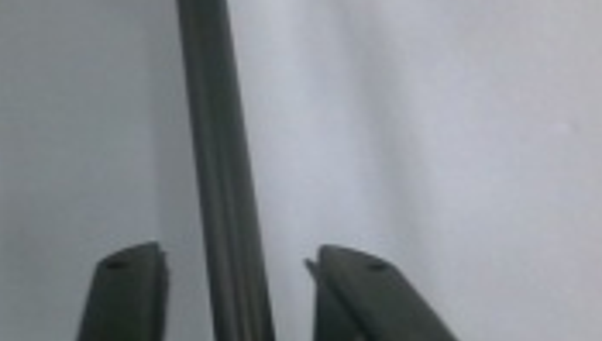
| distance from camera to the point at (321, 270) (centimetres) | 10.0 |
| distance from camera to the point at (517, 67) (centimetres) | 15.5 |
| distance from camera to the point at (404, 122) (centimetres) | 15.3 |
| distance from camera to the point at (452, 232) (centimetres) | 14.7 |
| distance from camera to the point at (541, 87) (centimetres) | 15.4 |
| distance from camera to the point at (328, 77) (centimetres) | 15.6 |
